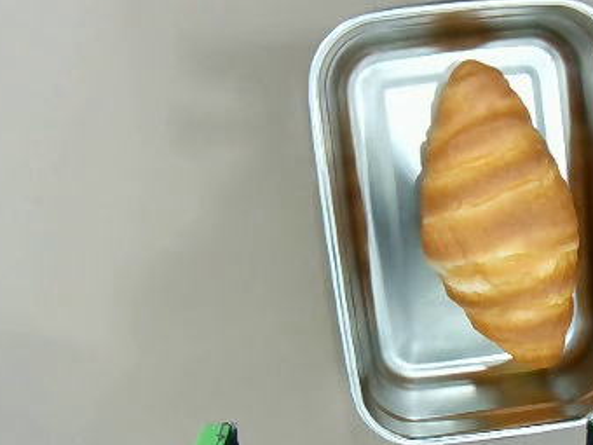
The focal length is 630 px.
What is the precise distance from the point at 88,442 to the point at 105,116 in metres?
0.191

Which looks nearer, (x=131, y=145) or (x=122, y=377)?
(x=131, y=145)

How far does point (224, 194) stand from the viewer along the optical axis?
1.024ft

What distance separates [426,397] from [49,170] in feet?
0.759

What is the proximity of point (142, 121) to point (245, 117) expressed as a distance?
0.054 meters

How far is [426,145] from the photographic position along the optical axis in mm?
278

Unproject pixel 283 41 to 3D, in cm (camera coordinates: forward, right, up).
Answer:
(29.4, -0.8, 8.6)

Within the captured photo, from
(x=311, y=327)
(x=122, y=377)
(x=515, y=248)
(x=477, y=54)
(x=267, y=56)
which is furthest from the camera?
(x=122, y=377)

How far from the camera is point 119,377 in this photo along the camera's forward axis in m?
0.342

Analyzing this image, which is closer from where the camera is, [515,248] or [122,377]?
[515,248]

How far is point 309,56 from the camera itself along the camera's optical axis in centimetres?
29.3

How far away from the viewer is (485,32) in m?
0.261

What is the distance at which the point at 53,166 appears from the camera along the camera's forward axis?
1.062 feet

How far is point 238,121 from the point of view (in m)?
0.304

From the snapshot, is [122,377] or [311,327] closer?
[311,327]

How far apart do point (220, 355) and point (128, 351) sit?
2.12 inches

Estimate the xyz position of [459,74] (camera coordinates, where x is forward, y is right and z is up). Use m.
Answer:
(0.262, 0.069, 0.065)

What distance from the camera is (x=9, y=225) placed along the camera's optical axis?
0.335 metres

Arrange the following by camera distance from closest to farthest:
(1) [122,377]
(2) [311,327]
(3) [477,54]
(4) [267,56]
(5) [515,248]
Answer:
(5) [515,248]
(3) [477,54]
(4) [267,56]
(2) [311,327]
(1) [122,377]

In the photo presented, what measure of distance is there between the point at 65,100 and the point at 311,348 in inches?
7.20

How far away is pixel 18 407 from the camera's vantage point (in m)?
0.359

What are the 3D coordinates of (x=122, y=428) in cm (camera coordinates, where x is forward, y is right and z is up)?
(34.9, -10.4, -11.8)

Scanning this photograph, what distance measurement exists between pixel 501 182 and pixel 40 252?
0.801ft
